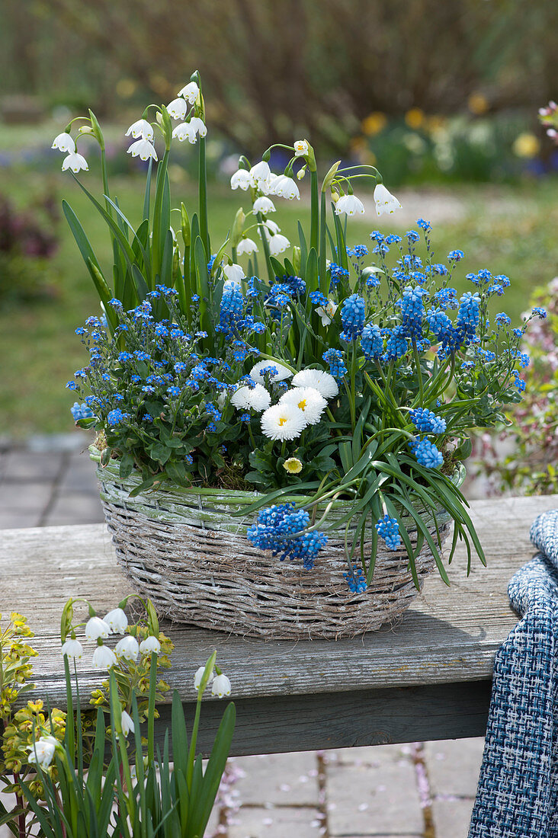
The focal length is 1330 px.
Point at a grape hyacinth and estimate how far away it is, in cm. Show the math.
Position in the image: (286, 534)
Edge pixels: (258, 520), (321, 549)
Size in the image = √((321 - 258)² + (549 - 520)²) = 69 px
Physical size ≈ 6.4 cm
Distance from the camera = focal length · physical size / size in the image = 1330 · 6.4 / 69 = 123.4 cm
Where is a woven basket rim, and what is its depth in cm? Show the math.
Position in the image: (230, 494)
Edge pixels: (89, 454), (458, 484)
Size in the image = √((458 - 89)² + (484 - 454)²) = 370 px
Physical size ≈ 35.9 cm
Distance from the camera = focal length · physical size / size in the image = 1330 · 35.9 / 370 = 129.0 cm
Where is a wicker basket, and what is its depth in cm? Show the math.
Position in the image: (242, 574)
Edge pixels: (109, 529), (406, 606)
Size in the image = √((406 - 109)² + (606 - 529)²) = 307 px
Physical size ≈ 30.4 cm
Distance from the camera = focal length · physical size / size in the image = 1330 · 30.4 / 307 = 131.7 cm
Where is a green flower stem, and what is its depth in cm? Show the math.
Position in the image: (203, 197)
Edge pixels: (200, 136), (207, 258)
Size in the image = √((207 - 200)² + (258 - 136)²) = 122 px
Physical size ≈ 12.4 cm
Distance from the camera = focal length · physical size / size in the image = 1330 · 12.4 / 122 = 135.2 cm
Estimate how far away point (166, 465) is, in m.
1.285
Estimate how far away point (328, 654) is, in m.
1.312
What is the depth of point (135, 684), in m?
1.245
